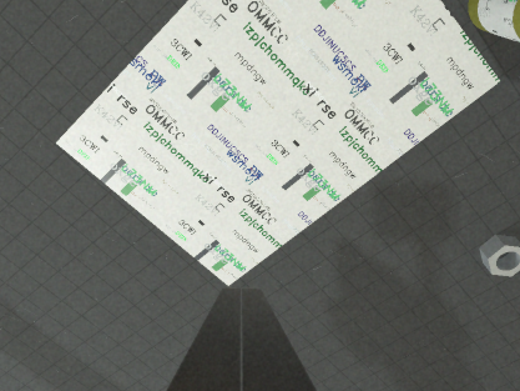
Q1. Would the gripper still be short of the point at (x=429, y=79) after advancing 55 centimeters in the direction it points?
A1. no

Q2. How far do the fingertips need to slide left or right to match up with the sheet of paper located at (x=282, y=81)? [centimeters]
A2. Just about 3.3 centimeters to the right.

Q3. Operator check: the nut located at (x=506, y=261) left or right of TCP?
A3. The nut located at (x=506, y=261)? right.

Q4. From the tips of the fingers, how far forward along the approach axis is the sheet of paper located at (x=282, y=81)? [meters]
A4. About 0.233 meters, forward only.

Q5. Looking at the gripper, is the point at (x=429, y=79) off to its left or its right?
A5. From what I can see, right.

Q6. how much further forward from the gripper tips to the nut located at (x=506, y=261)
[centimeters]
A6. Around 22.4 centimeters to go.

